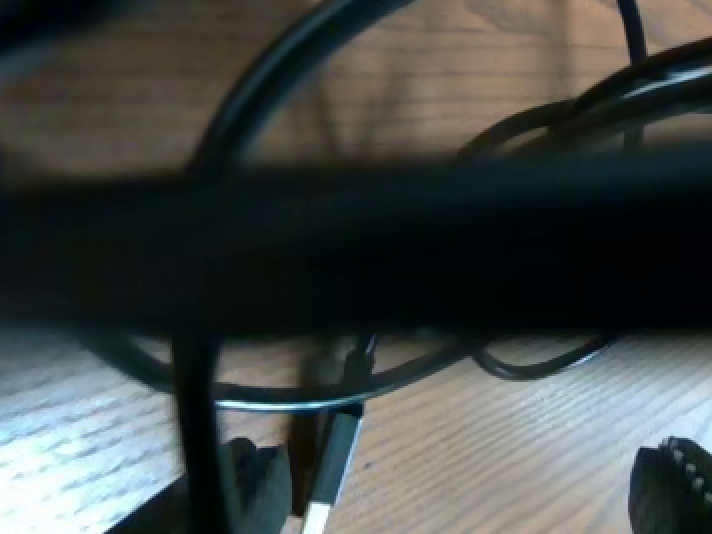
the spot at pixel x=409, y=85 camera range - 14.8 cm
foreground pick, the spot at pixel x=585, y=505 vs the spot at pixel x=29, y=413 - The spot at pixel x=29, y=413
the spot at pixel x=609, y=17 camera distance - 19.6 cm
depth at the spot at pixel x=477, y=447 - 19.6 cm
the spot at pixel x=323, y=455 range from camera - 15.2 cm
depth at the spot at pixel x=307, y=111 - 13.3 cm
the spot at pixel x=609, y=17 ↔ the spot at pixel x=585, y=505 distance - 18.6 cm
